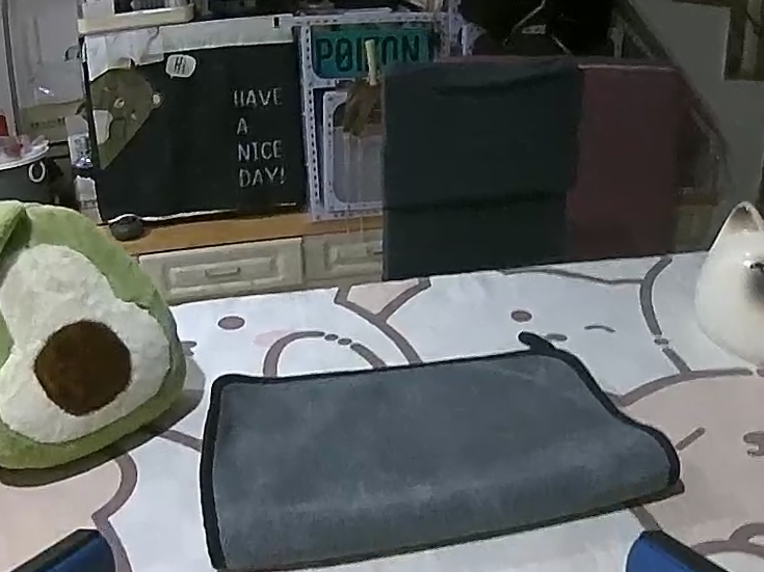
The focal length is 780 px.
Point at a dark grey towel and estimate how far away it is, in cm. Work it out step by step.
Position in the image: (322, 468)
Edge pixels: (201, 480), (630, 420)
Size in the image = √((630 - 201)² + (480 - 420)²) = 433 px
True size ≈ 29.7 cm
Distance from the camera = focal length · true size / size in the image = 780 · 29.7 / 433 = 53.5 cm
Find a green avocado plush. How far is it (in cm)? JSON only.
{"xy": [51, 342], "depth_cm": 49.0}
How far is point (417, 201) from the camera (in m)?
1.364
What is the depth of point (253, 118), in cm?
213.5
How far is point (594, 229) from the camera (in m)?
2.164
